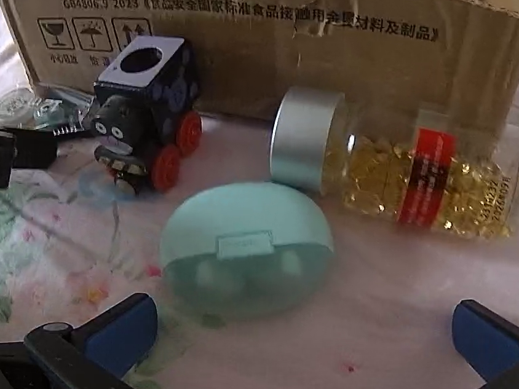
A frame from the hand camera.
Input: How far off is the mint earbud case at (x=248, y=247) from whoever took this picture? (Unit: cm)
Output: That's 14.5 cm.
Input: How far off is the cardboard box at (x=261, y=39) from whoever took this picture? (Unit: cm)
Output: That's 17.3 cm.
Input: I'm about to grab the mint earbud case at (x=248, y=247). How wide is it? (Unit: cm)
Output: roughly 5.8 cm
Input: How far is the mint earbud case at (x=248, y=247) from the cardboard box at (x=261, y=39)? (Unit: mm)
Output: approx 83 mm
